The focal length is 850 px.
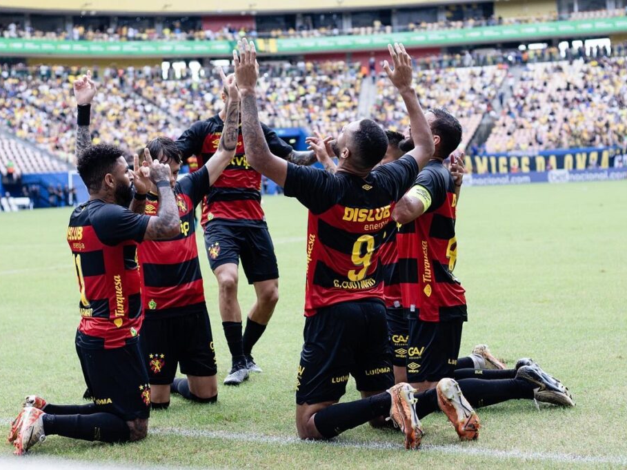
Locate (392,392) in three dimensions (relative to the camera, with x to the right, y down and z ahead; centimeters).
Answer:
(51, 101, 540)

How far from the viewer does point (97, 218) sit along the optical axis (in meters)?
5.63

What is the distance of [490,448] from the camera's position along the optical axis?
5.29m

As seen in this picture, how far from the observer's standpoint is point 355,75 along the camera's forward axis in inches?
2496

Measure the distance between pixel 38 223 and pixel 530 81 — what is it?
128ft

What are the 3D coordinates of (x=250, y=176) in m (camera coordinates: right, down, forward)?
(-0.66, -0.60, 8.80)

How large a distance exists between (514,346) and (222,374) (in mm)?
2903

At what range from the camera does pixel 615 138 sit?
46956 mm

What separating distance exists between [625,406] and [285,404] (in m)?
2.57

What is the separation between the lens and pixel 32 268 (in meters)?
17.1

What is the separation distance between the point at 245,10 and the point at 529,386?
63984 millimetres

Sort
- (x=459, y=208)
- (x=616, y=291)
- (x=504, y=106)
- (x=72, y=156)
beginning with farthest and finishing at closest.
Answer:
1. (x=504, y=106)
2. (x=72, y=156)
3. (x=459, y=208)
4. (x=616, y=291)

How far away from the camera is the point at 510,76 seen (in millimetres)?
60048

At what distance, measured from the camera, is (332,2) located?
67426mm

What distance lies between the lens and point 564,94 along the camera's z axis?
5618cm

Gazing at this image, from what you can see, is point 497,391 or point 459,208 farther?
point 459,208

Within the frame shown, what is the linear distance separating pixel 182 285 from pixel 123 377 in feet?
4.64

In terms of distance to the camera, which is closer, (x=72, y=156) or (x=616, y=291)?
(x=616, y=291)

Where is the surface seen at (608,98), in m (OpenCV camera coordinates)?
(18.90, -8.76, 54.06)

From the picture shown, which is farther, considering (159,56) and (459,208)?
(159,56)

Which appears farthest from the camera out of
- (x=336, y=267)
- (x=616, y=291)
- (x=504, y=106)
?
(x=504, y=106)

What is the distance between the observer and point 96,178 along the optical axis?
582cm

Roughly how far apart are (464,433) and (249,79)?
2.62 meters
